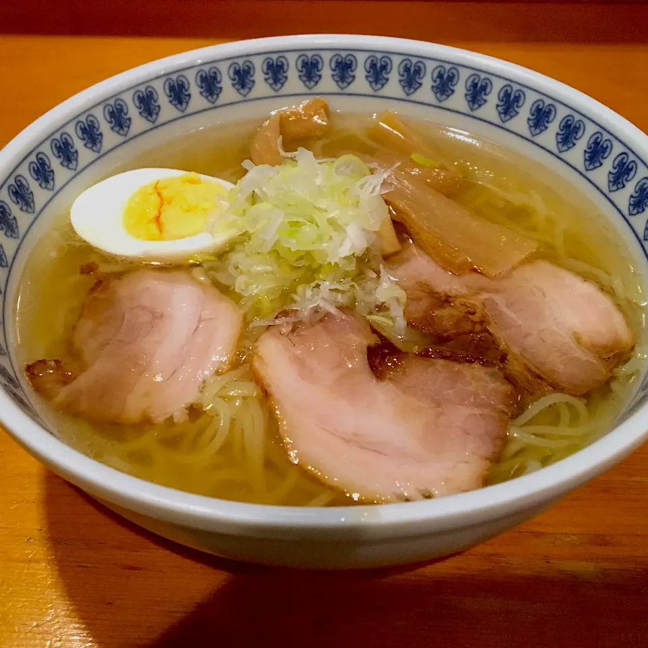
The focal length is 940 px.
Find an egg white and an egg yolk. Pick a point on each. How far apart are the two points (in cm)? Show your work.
Egg white: at (110, 219), depth ≈ 32.3 cm
Egg yolk: at (172, 207), depth ≈ 32.5 cm
Offset in the image plane ≈ 2.2 cm
Depth offset = 32.5 − 32.3 = 0.2 cm
Distance = √(offset in the image plane² + depth offset²) = √(2.2² + 0.2²) = 2.2 cm
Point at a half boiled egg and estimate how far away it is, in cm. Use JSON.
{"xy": [152, 213], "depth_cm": 32.4}
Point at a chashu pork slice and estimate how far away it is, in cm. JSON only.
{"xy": [383, 412], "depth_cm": 27.2}
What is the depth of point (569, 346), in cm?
28.7
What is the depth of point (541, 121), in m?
0.330
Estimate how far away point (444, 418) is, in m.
0.271
